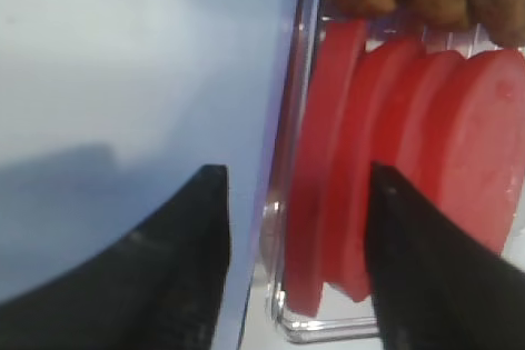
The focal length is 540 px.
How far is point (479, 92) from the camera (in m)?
0.162
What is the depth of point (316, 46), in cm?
14.1
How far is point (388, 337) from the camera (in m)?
0.102
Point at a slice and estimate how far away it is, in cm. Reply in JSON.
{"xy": [345, 42], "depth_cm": 13.5}
